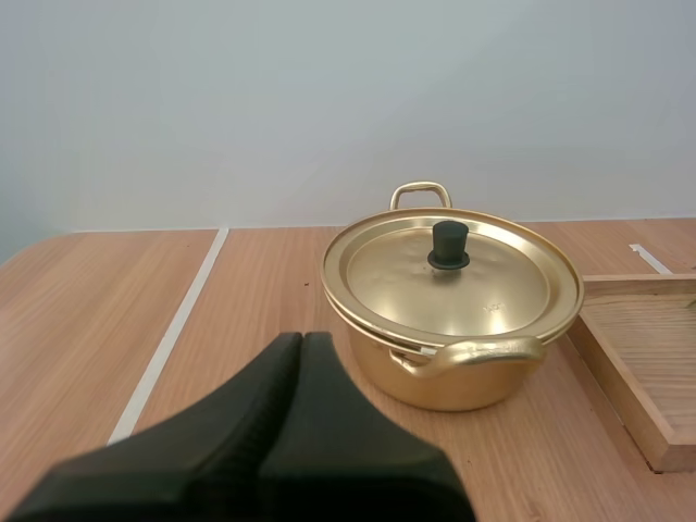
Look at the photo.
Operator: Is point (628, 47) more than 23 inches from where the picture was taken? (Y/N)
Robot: N
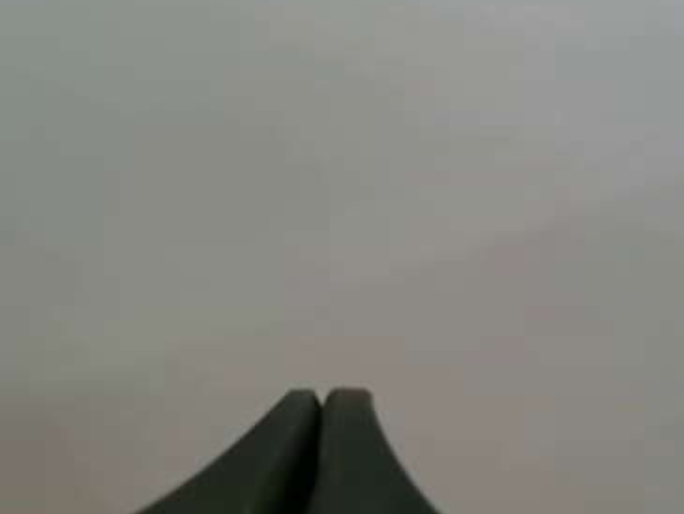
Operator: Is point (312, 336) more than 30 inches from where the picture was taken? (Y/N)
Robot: N
